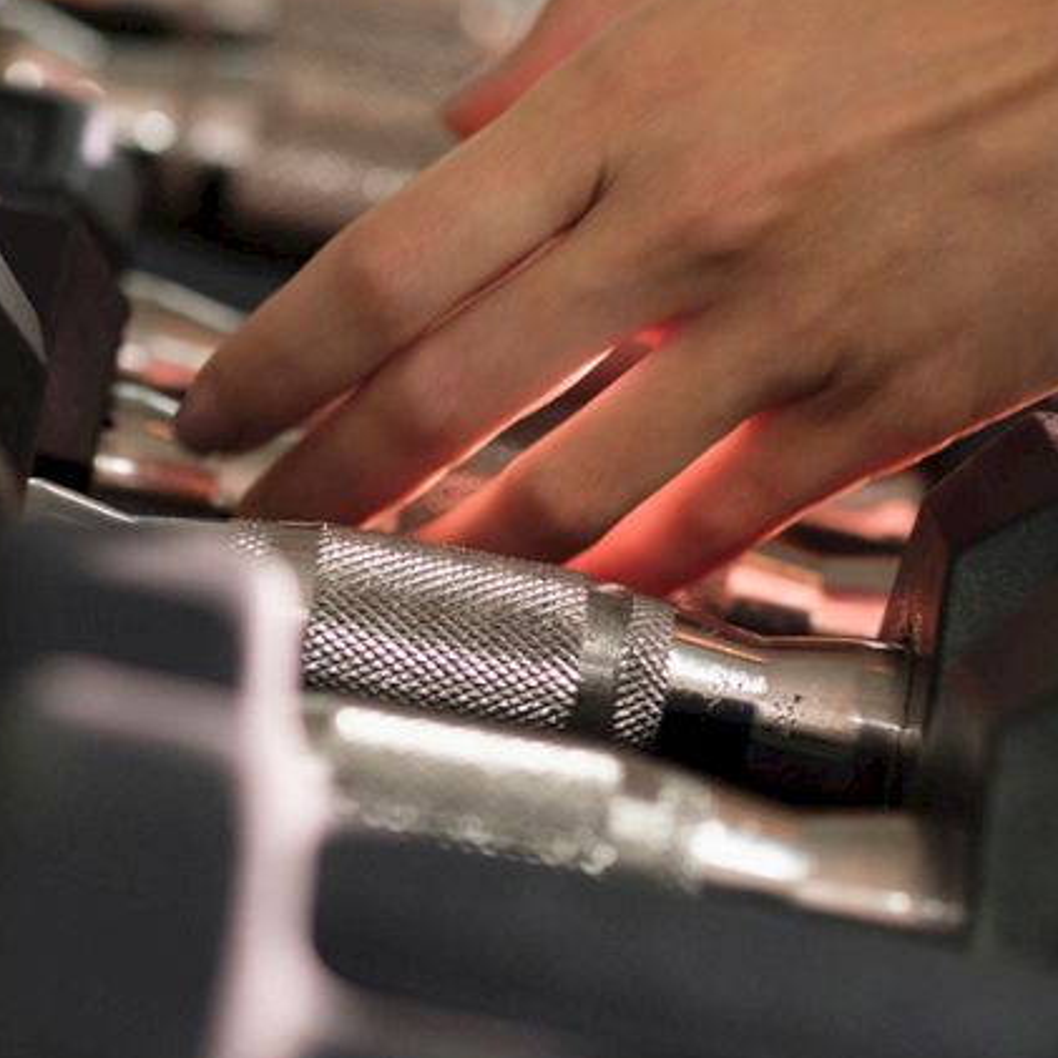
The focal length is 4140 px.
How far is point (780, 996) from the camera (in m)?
0.477
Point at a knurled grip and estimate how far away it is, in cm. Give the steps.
Location: (471, 632)
Opposite edges: (229, 531), (667, 687)
Span in pixels = √((667 - 229)² + (687 - 531)²) = 465 px
True span ≈ 6.4 cm
Depth = focal length · true span / span in pixels = 4140 · 6.4 / 465 = 57.0 cm
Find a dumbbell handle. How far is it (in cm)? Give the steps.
Location: (576, 662)
Opposite edges: (26, 511), (908, 745)
Span in pixels = √((908 - 26)² + (745 - 511)²) = 913 px
True span ≈ 12.6 cm
Depth = focal length · true span / span in pixels = 4140 · 12.6 / 913 = 57.1 cm
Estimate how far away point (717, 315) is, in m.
0.666
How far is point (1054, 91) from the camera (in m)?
0.662
